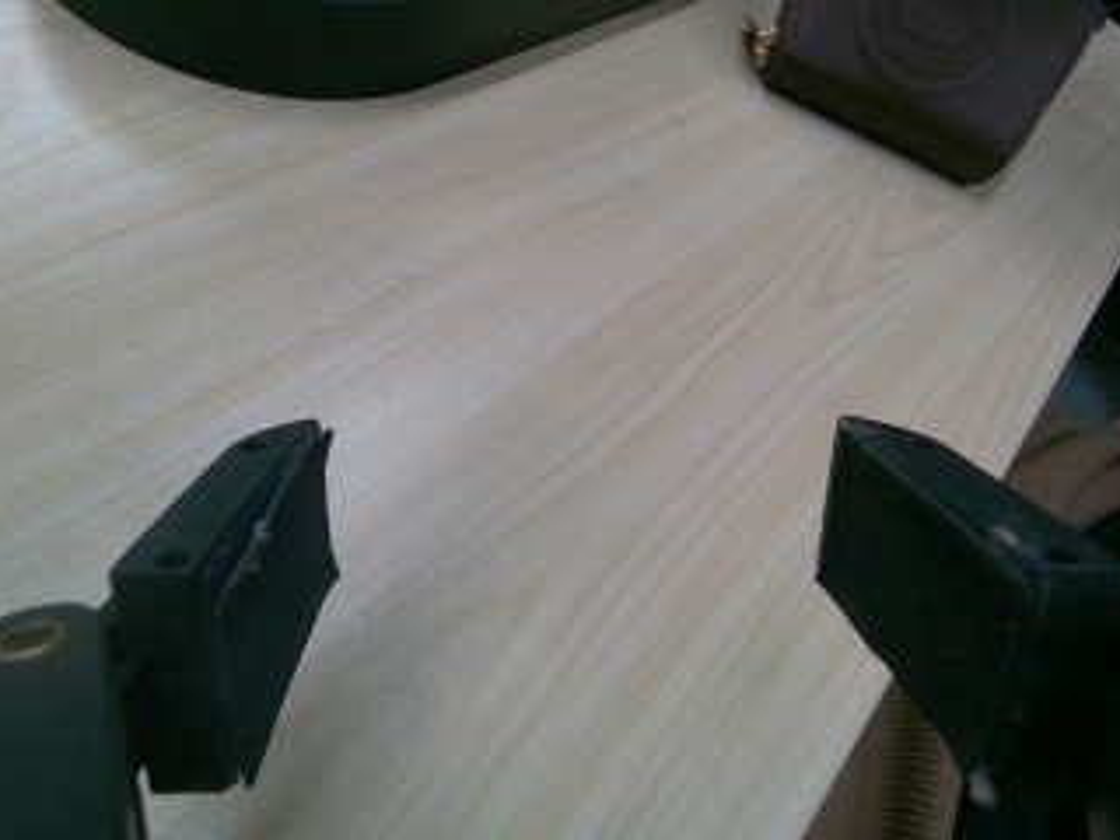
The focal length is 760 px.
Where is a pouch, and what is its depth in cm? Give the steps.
Location: (929, 71)
Edge pixels: (778, 92), (1055, 92)
Span in the image = 1055 - 778 = 277 px
Physical span ≈ 9.8 cm
Depth = focal length × physical span / span in the image = 760 × 9.8 / 277 = 26.9 cm
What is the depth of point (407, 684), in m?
0.142
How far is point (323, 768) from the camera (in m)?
0.130
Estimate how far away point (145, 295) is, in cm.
16.6
